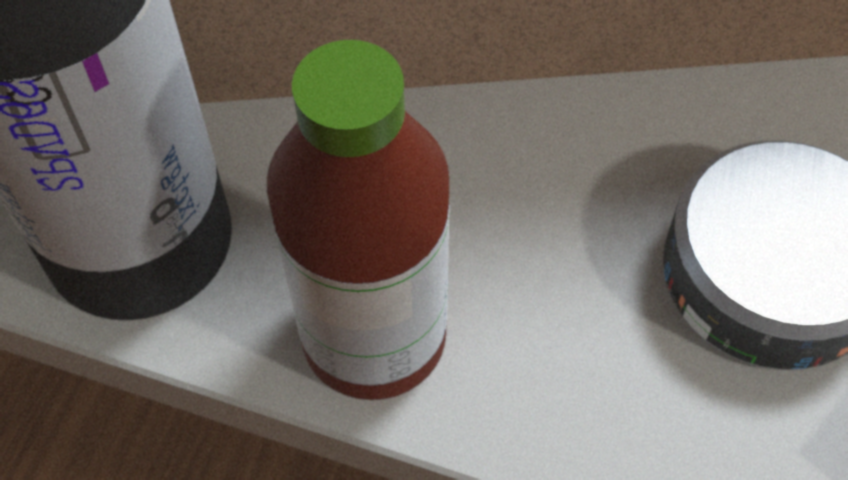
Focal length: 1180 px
The can at pixel x=764, y=254 lies at roughly 16.7 inches from the camera.
The extra depth of the point at x=584, y=437 over the bottle at pixel x=362, y=224 is 3.6 inches.
Comparing how far the point at x=742, y=245 and the point at x=124, y=466 are from the camera, the farther is the point at x=124, y=466.
The point at x=350, y=0 lies at roughly 18.0 inches from the camera.
The scene depth at the point at x=431, y=304 is 15.4 inches.
The distance from the point at x=124, y=466 to the can at pixel x=764, y=254 is 31.3 inches.
The point at x=93, y=409 has a depth from the camera of 43.7 inches.
